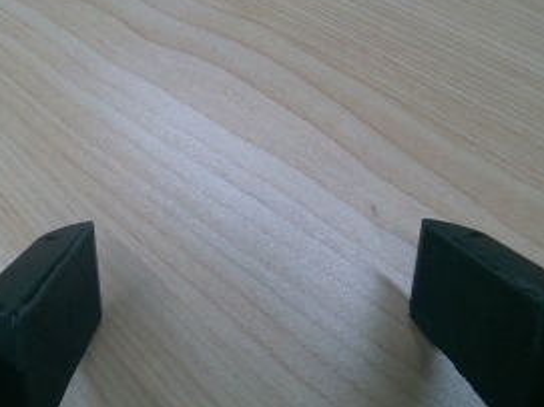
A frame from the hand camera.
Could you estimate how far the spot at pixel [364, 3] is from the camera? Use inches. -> The spot at pixel [364, 3] sits about 6.6 inches away.
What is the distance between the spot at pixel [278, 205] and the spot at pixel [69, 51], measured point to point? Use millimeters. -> 89 millimeters or so.
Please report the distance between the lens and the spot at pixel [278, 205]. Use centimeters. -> That's 11.8 centimeters.
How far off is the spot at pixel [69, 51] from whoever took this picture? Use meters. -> Maybe 0.140 meters.
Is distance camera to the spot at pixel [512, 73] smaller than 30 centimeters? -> yes
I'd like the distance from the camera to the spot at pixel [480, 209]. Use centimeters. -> I'd say 12.5 centimeters.
